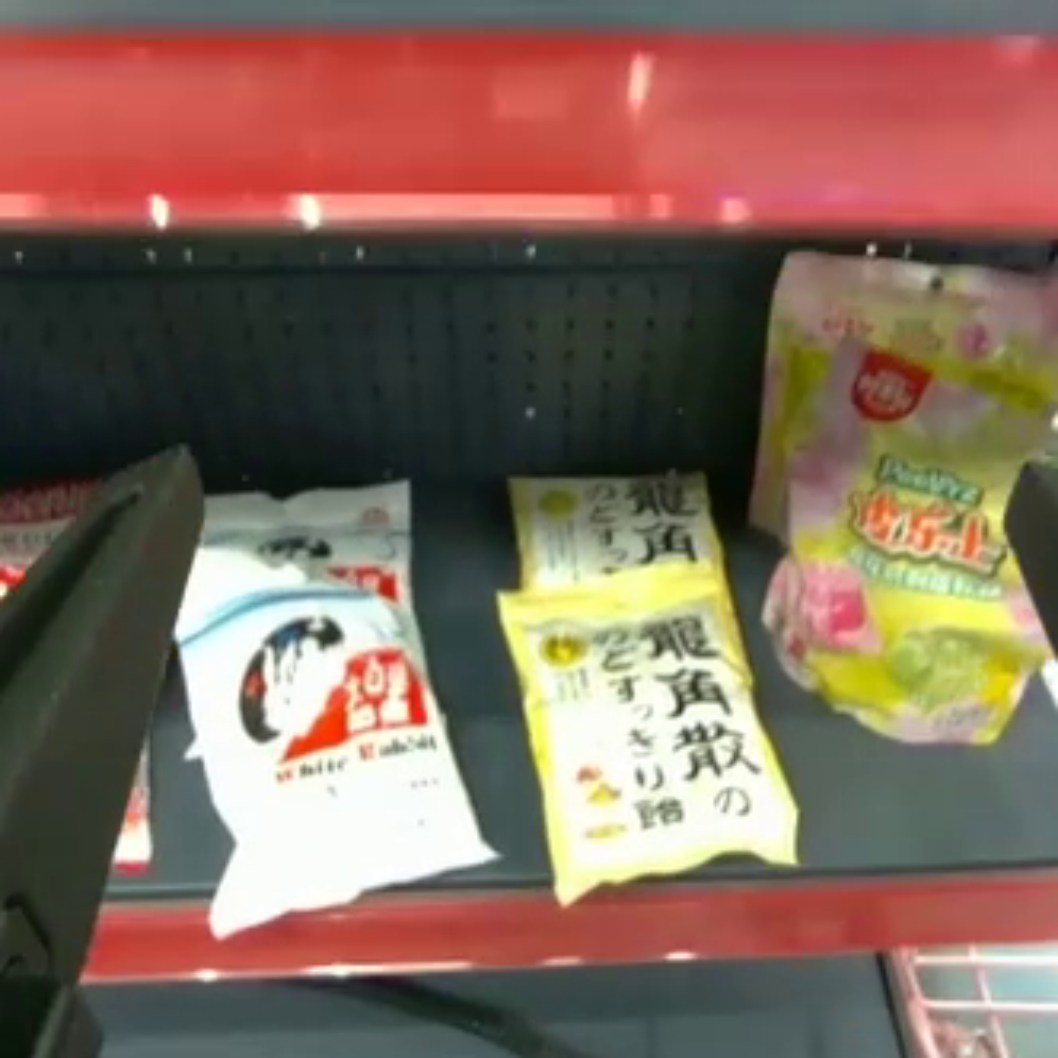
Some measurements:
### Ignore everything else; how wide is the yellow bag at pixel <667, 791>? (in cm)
11.5

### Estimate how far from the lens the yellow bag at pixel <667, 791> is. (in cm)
50.6

